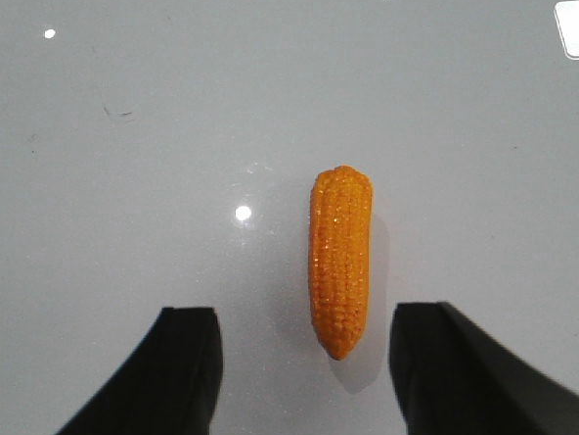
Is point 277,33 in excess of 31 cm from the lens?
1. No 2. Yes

2. Yes

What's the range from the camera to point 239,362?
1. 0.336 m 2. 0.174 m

1. 0.336 m

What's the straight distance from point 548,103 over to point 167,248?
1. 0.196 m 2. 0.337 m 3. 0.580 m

2. 0.337 m

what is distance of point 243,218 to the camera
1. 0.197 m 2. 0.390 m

2. 0.390 m

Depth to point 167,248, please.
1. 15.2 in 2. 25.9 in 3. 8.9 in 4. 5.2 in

1. 15.2 in

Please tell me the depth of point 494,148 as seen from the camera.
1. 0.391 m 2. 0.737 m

1. 0.391 m

